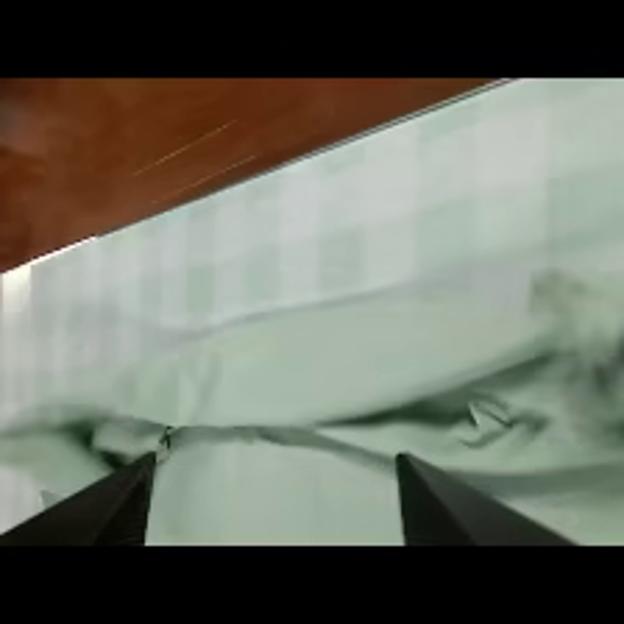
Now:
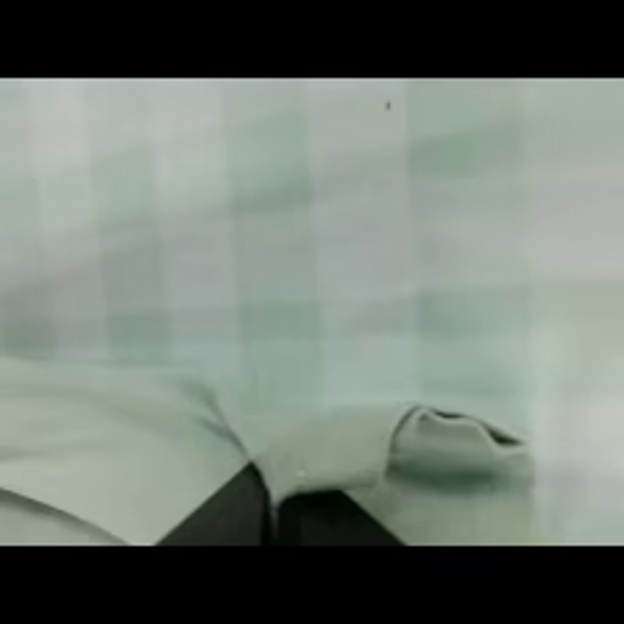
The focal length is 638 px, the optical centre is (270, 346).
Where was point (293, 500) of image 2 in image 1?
on the gripper
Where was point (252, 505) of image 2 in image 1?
on the gripper
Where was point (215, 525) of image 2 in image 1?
on the gripper
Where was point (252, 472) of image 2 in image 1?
on the gripper
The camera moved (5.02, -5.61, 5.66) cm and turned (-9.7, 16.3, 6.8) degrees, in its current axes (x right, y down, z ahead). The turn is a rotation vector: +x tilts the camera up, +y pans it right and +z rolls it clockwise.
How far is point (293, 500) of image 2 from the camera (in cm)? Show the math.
Match in image 1: it moves with the camera, so can't triangulate
Depth ≈ 16.4 cm
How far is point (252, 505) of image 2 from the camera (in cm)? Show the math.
Match in image 1: it moves with the camera, so can't triangulate
Depth ≈ 15.2 cm
